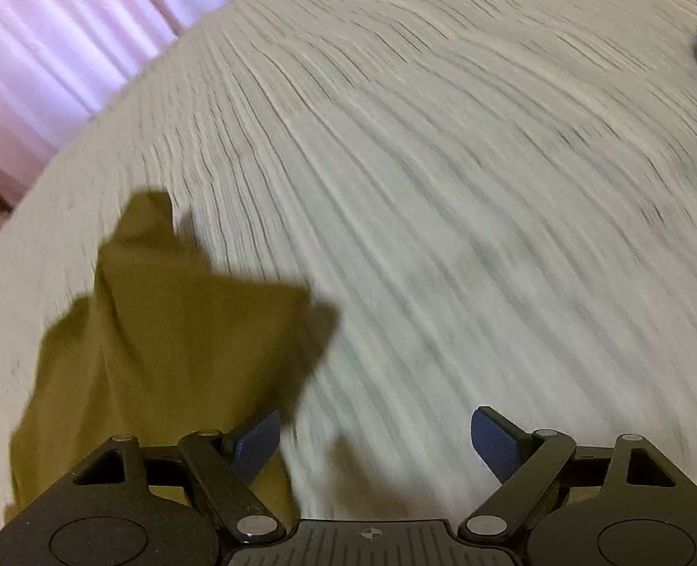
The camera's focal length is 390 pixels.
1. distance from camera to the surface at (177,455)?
It's 82 millimetres away.
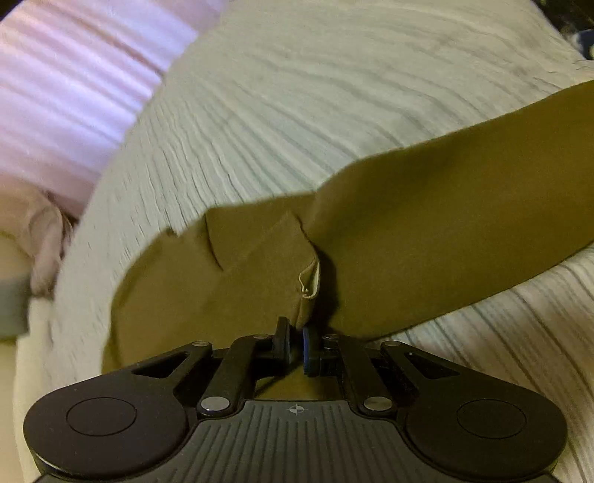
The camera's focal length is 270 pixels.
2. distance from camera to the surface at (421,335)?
It's 118 millimetres away.
